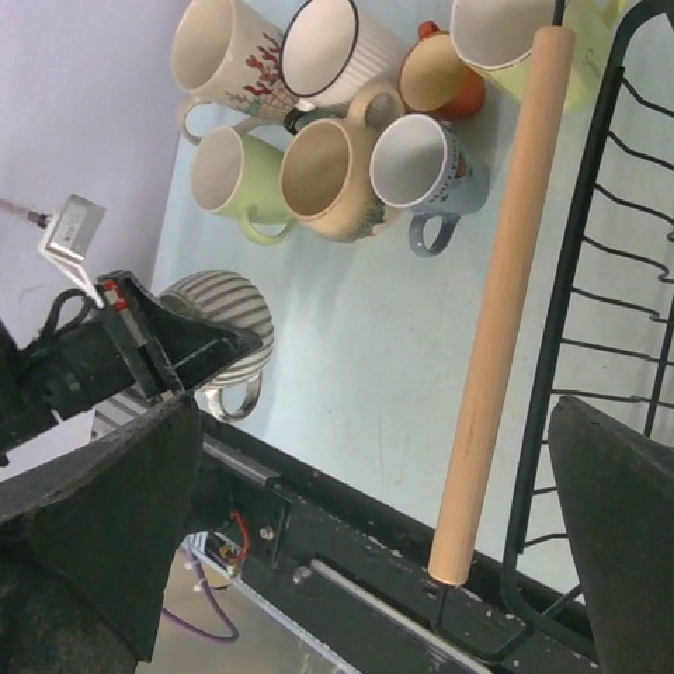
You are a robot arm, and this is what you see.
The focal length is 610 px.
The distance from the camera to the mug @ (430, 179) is 45.2 centimeters.
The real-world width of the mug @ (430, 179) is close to 8.8 centimeters.
